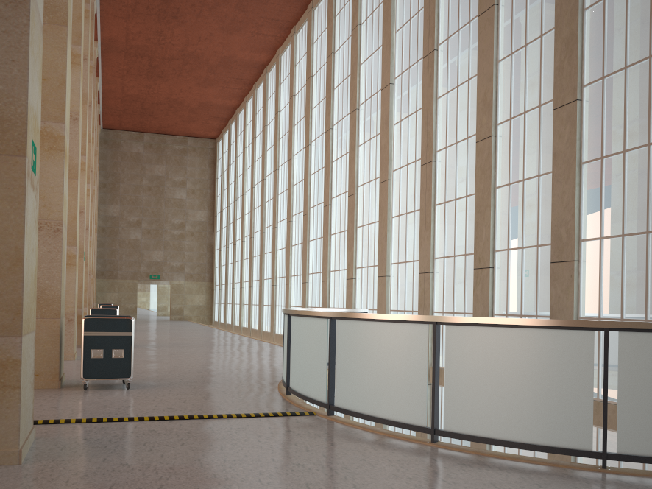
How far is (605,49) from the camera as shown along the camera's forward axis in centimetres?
1409

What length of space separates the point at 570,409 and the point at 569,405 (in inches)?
2.2

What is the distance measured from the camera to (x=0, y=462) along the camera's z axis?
7103 millimetres

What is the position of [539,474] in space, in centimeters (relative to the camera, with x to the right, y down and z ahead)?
(244, 263, 733)

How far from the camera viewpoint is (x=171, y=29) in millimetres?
37972

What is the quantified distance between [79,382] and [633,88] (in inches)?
521

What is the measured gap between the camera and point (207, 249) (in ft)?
203

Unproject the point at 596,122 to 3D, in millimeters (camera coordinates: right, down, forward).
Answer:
(5719, -2559, 14186)

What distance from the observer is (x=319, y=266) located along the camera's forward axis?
31.5m

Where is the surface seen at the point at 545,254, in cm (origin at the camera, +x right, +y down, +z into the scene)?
(515, 24, 1544)

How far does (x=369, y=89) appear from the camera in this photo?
26.5 m

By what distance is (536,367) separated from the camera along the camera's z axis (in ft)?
26.5

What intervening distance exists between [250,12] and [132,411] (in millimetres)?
29223

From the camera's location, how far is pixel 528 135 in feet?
53.9

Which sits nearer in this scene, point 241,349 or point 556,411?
point 556,411

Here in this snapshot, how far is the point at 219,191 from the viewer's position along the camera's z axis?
199ft

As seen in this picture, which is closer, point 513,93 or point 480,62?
point 513,93

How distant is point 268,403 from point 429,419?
9492mm

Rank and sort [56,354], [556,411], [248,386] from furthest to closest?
[248,386]
[56,354]
[556,411]

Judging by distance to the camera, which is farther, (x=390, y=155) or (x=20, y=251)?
(x=390, y=155)

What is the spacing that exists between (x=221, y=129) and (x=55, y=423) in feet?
169

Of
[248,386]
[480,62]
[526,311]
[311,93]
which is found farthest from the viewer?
[311,93]

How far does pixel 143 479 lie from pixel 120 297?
5497 cm
